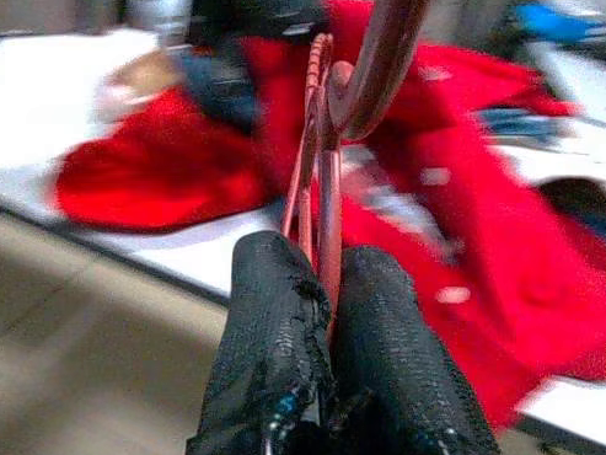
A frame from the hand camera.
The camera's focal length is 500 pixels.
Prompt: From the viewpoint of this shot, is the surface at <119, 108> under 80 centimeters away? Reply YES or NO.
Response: YES

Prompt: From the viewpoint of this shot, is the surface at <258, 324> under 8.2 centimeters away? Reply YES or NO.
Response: YES

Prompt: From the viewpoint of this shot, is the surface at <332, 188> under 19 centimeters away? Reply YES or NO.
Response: YES

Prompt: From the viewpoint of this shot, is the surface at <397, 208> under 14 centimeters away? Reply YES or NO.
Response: NO

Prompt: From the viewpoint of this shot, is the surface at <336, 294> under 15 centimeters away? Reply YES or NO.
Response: YES

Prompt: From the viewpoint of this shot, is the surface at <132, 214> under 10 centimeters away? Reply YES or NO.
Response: NO

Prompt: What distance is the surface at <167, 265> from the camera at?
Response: 32.1 centimeters

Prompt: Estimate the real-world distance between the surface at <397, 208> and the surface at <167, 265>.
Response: 15.5 centimeters

